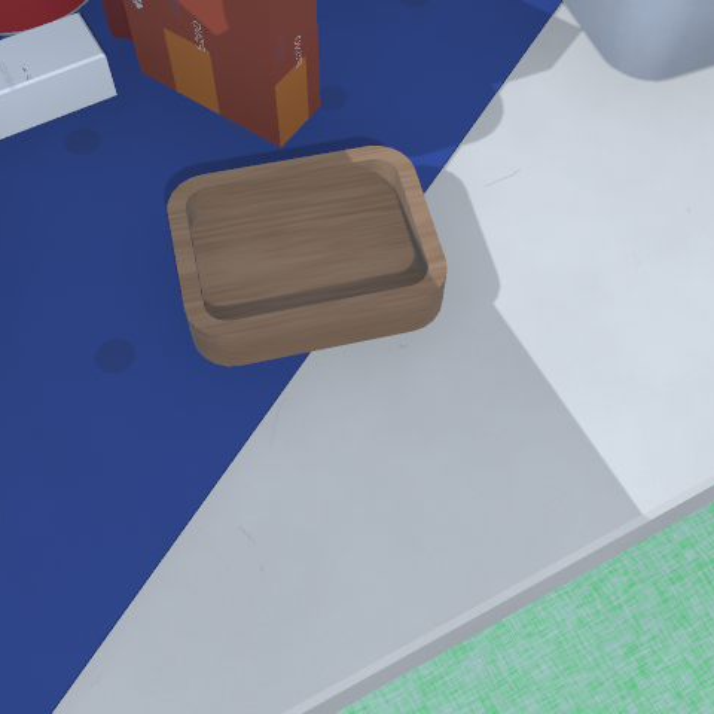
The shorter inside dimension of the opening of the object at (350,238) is 1.9 inches.
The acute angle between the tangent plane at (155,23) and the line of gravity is 0 degrees.
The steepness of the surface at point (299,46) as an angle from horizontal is 90 degrees.
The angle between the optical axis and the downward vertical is 30 degrees.
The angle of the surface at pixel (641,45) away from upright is 0 degrees.
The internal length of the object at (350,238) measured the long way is 2.6 inches.
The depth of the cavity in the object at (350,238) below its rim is 0.4 inches.
